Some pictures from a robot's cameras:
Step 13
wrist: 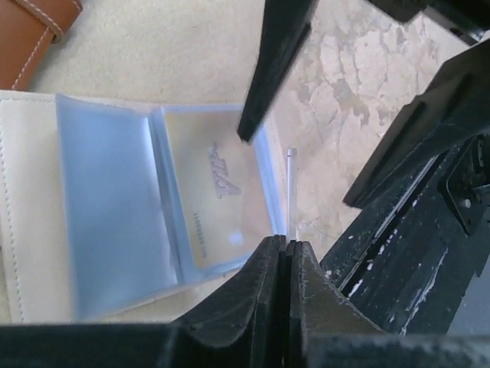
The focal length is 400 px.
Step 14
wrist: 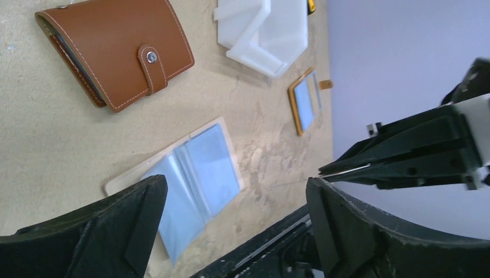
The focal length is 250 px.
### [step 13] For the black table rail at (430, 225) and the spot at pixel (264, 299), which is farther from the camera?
the black table rail at (430, 225)

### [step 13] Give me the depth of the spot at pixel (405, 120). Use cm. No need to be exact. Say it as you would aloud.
sixteen centimetres

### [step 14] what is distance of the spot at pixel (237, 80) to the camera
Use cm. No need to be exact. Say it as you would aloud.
thirty-five centimetres

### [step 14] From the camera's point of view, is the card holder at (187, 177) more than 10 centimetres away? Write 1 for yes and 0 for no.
1

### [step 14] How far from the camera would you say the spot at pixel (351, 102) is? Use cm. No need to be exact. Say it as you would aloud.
seventy-one centimetres

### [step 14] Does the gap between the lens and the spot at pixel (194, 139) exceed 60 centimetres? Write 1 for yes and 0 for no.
0

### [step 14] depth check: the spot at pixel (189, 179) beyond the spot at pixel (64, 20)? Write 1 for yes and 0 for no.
1

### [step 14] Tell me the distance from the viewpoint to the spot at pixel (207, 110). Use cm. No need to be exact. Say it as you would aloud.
thirty centimetres

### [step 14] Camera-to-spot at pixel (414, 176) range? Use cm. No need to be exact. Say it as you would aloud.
twenty-three centimetres

